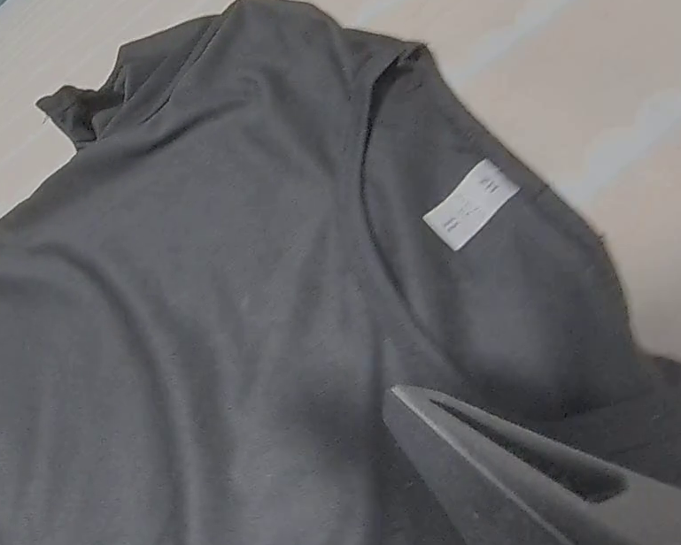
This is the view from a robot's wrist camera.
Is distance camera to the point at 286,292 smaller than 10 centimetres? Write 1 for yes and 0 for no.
0
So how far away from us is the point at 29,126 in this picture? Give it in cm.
37.7 centimetres
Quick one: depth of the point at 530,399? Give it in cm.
14.5 centimetres
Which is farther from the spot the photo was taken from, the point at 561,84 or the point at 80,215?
the point at 80,215
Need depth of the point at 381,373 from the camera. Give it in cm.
16.6 centimetres
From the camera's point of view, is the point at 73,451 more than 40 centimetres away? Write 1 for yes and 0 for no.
0
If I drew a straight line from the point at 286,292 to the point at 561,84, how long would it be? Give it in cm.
14.3 centimetres
